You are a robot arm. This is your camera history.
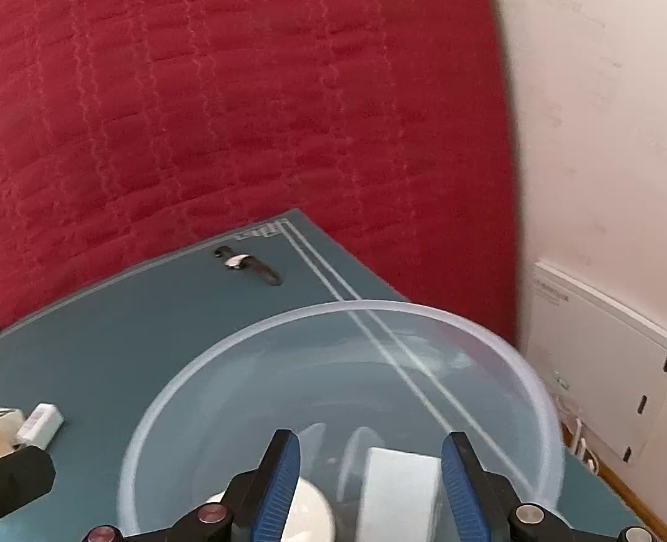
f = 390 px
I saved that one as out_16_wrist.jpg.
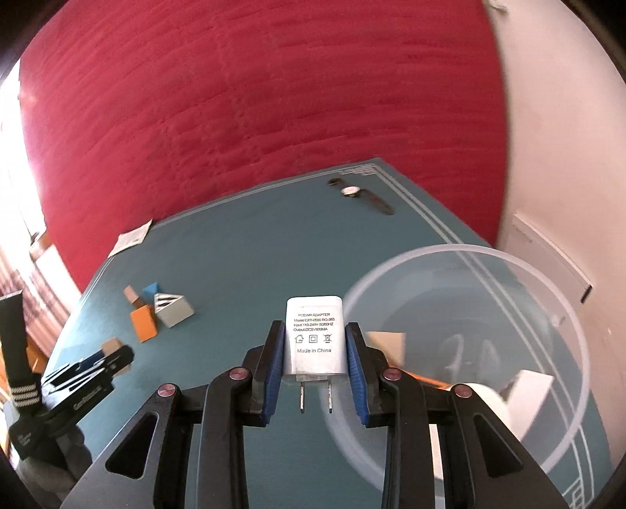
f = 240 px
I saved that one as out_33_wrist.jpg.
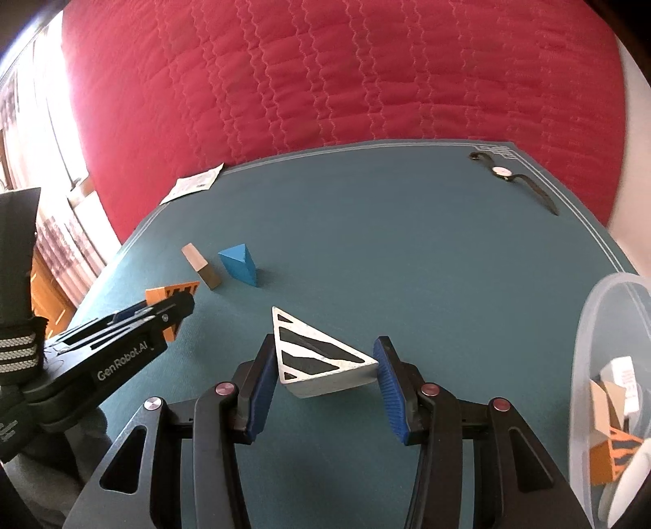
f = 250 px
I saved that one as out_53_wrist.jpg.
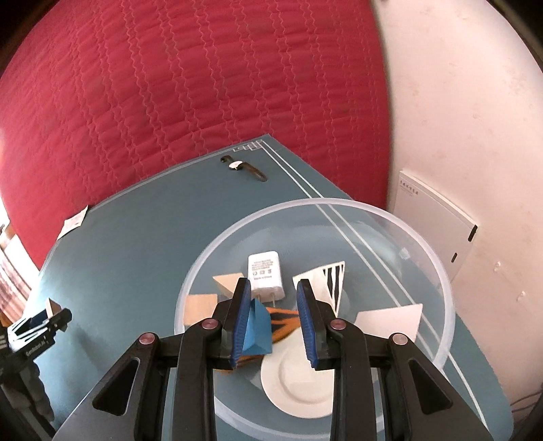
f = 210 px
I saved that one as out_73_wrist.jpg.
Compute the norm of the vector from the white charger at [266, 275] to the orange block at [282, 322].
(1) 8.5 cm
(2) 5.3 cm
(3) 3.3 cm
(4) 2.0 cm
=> (2)
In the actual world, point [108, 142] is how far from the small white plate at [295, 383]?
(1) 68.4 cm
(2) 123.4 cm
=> (1)
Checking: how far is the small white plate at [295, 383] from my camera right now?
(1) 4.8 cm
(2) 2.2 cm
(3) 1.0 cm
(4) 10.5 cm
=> (4)
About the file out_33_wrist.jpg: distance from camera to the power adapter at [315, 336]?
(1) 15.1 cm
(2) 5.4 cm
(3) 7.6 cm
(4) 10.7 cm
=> (4)
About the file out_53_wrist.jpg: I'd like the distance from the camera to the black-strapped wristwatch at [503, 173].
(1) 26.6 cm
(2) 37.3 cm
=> (1)
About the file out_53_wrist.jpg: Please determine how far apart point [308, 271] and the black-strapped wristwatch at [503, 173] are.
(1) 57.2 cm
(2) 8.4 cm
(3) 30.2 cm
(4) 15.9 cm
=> (3)
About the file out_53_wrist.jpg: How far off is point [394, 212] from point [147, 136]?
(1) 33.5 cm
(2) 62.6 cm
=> (2)
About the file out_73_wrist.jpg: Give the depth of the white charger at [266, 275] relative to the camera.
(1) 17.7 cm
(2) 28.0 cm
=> (1)
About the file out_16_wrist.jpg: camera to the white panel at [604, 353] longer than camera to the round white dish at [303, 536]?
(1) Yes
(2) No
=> (1)
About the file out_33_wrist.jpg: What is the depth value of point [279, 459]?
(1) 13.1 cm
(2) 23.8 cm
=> (1)
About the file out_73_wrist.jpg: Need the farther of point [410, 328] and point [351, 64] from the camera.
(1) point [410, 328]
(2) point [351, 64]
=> (2)
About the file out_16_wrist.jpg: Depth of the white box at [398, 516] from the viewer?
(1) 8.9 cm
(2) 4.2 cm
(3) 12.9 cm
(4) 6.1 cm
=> (3)
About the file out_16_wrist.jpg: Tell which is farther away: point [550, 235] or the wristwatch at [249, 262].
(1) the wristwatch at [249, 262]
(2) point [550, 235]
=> (2)
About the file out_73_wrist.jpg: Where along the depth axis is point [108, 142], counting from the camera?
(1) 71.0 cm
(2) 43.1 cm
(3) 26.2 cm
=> (2)
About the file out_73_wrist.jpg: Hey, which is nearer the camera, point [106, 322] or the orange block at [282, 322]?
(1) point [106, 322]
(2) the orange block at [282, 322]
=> (2)
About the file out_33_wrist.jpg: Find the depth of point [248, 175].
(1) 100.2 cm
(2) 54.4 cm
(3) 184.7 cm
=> (2)
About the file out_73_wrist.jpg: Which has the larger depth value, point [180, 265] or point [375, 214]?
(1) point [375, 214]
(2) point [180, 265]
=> (2)
